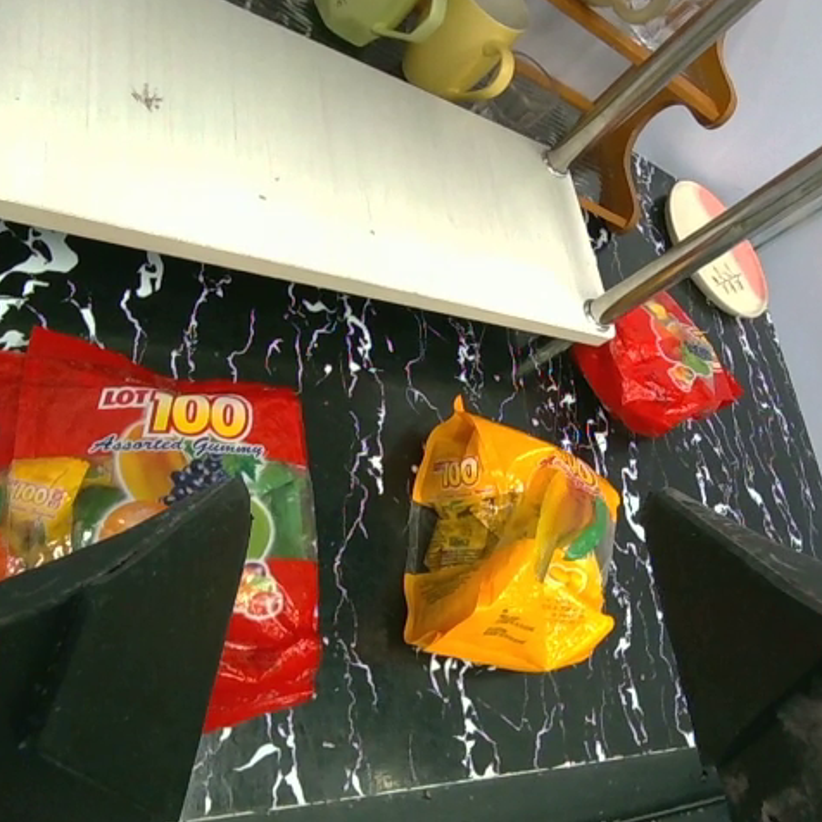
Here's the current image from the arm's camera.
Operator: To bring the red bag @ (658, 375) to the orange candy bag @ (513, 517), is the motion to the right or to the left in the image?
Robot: Left.
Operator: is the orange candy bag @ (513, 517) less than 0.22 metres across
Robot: Yes.
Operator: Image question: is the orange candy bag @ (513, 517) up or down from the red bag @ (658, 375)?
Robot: Down.
